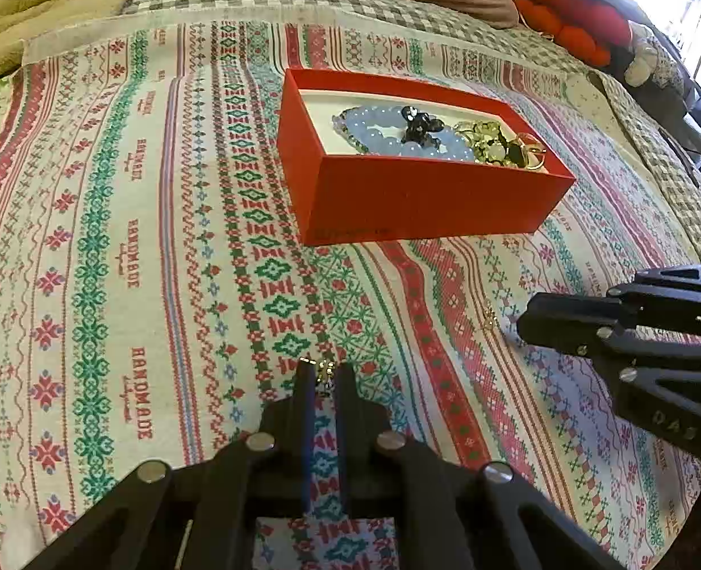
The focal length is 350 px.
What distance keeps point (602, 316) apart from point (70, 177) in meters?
0.301

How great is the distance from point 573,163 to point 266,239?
0.353 metres

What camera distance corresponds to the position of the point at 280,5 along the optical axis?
0.287m

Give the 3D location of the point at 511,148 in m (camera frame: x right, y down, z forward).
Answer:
(0.112, -0.093, 0.210)

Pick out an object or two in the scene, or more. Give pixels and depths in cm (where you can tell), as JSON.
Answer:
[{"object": "tiny silvery earring", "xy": [323, 366]}, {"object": "red box", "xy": [422, 201], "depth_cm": 17.1}]

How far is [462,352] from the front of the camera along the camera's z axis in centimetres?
16.7

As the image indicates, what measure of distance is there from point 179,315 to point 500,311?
0.552 ft

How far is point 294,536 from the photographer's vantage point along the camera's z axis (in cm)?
10.3

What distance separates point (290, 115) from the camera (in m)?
0.175

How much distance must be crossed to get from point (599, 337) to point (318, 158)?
13.9 centimetres

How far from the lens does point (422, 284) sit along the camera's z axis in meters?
0.181

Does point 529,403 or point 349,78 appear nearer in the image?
point 529,403

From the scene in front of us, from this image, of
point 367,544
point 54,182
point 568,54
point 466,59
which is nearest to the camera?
point 367,544

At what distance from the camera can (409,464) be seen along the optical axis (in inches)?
2.74

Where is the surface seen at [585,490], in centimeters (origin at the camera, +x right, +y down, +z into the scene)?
(13.2, 11.0, 13.4)

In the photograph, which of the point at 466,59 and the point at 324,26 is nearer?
the point at 324,26

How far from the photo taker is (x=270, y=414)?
0.090 metres

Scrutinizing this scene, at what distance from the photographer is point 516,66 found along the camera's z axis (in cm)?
40.0
